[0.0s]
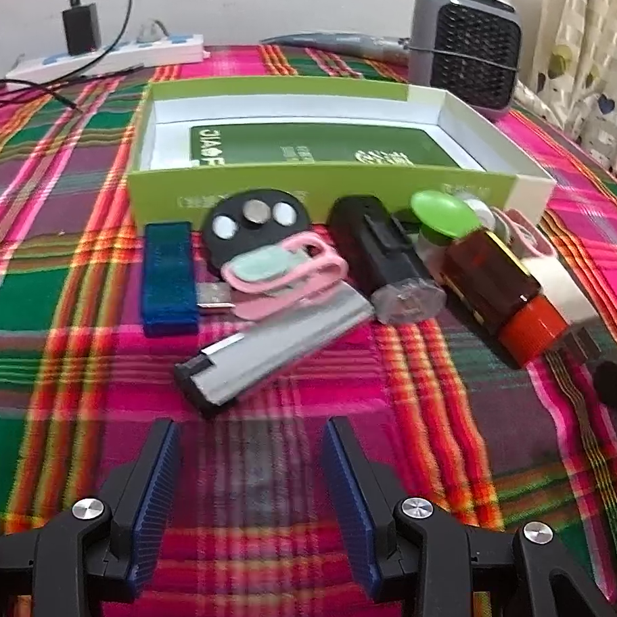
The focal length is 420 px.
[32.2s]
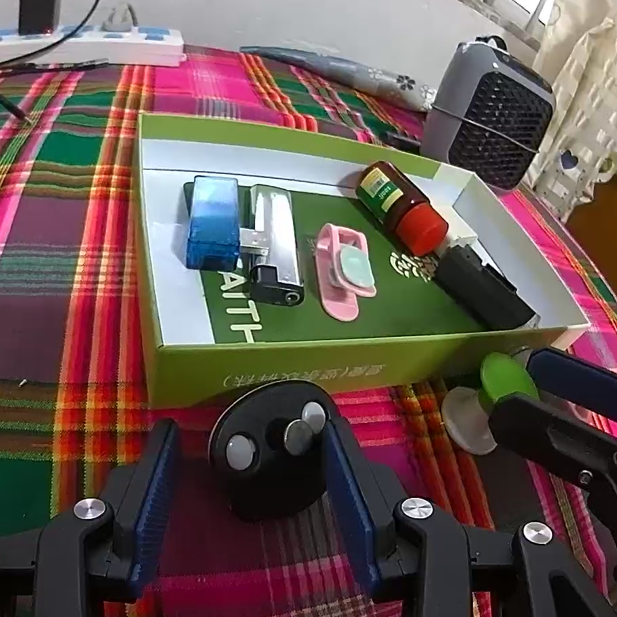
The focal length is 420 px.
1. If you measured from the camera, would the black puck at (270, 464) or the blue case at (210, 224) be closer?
The black puck.
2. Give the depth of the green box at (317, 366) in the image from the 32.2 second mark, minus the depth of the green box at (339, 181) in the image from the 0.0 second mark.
-49 mm.
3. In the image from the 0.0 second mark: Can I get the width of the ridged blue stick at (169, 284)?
21 mm.
